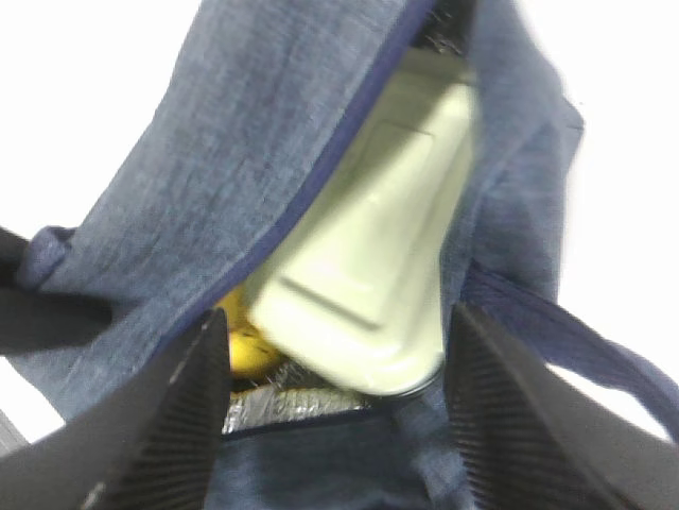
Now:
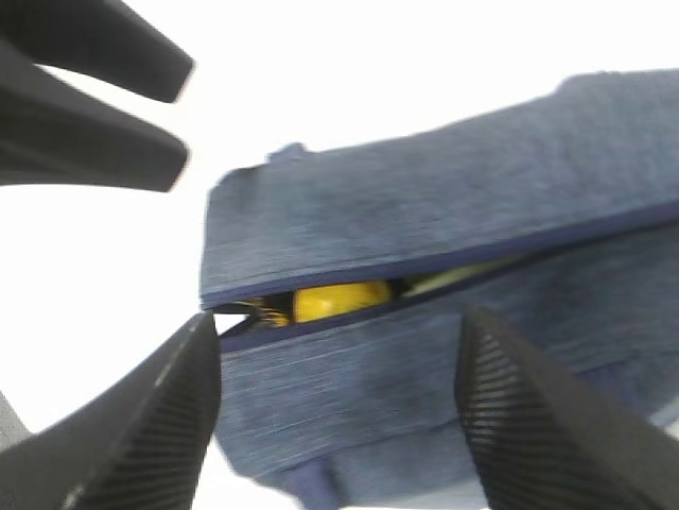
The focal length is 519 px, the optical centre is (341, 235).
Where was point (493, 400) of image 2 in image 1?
on the gripper
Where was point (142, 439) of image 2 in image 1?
on the gripper
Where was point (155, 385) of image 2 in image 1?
on the gripper
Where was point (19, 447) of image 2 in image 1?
on the gripper
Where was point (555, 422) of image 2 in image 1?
on the gripper
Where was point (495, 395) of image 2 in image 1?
on the gripper
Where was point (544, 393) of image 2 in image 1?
on the gripper
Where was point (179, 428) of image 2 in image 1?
on the gripper
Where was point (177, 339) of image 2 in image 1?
on the gripper
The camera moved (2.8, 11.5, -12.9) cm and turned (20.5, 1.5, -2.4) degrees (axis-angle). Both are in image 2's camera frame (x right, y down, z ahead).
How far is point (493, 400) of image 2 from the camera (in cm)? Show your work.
Match in image 1: it moves with the camera, so can't triangulate
Depth by eye ≈ 9.5 cm
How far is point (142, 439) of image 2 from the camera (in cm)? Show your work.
Match in image 1: it moves with the camera, so can't triangulate
Depth by eye ≈ 7.5 cm
